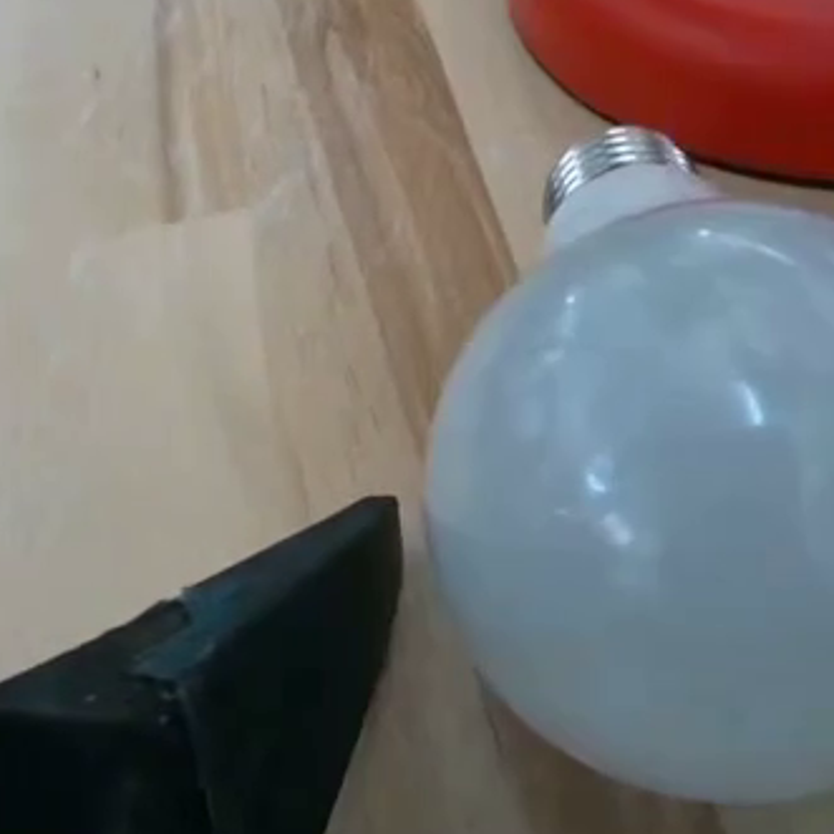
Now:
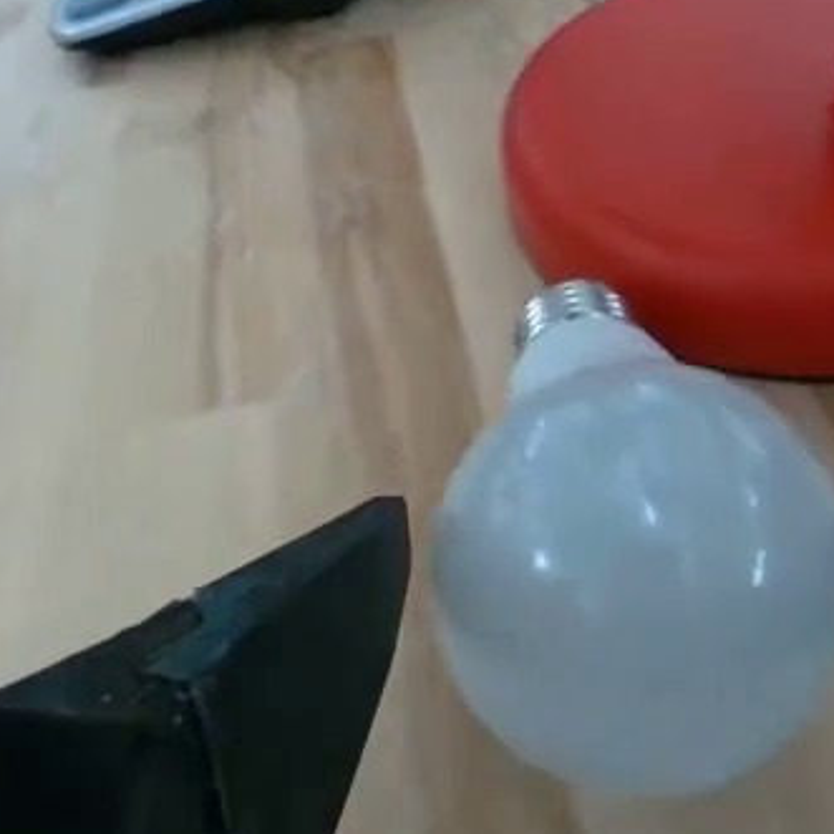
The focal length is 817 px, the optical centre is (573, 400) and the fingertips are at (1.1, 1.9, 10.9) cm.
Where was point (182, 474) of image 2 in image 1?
[145, 292]
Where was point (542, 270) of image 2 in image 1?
[555, 73]
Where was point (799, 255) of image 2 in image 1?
out of view
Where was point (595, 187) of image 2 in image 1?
out of view
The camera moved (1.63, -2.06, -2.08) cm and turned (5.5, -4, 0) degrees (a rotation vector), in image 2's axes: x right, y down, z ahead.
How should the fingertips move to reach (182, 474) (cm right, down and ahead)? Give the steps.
Match in image 1: (145, 292)
Lens distortion: small
Without the rotation = (145, 292) rotated by (-5.5, 4, 0) degrees = (218, 373)
Parallax in y = 373 - 474 = -101 px
Pixels from centre = 373 - 400 = -27 px
Depth = (focal length * move down - pixels from centre * move ahead) / parallax = (817 * (-2.06) - (-27) * (-2.08)) / (-101) = (-1683.02 - 56.16) / (-101) = -1739.18 / (-101) = 17.2 cm
Right of the camera = (x - centre x) * depth / focal length = (182 - 573) * 17.2 / 817 = -8.2 cm
Down from the camera = (y - centre y) * depth / focal length = (474 - 400) * 17.2 / 817 = 1.6 cm
From the fingertips = (right, down, depth) - fingertips = (-8.2, 1.6, 17.2) - (1.1, 1.9, 10.9) = (-9.3, -0.3, 6.3) cm
If I closed now, would that point be between the fingertips? no
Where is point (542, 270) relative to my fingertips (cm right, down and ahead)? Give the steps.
Match in image 1: (555, 73)
Lens distortion: small
Without the rotation = (555, 73) rotated by (-5.5, 4, 0) degrees = (612, 161)
Parallax in y = 161 - 270 = -109 px
Pixels from centre = 161 - 400 = -239 px
Depth = (focal length * move down - pixels from centre * move ahead) / parallax = (817 * (-2.06) - (-239) * (-2.08)) / (-109) = (-1683.02 - 497.12) / (-109) = -2180.14 / (-109) = 20.0 cm
Right of the camera = (x - centre x) * depth / focal length = (542 - 573) * 20.0 / 817 = -0.8 cm
Down from the camera = (y - centre y) * depth / focal length = (270 - 400) * 20.0 / 817 = -3.2 cm
From the fingertips = (right, down, depth) - fingertips = (-0.8, -3.2, 20.0) - (1.1, 1.9, 10.9) = (-1.9, -5.1, 9.1) cm
If I closed now, would that point be between the fingertips? no
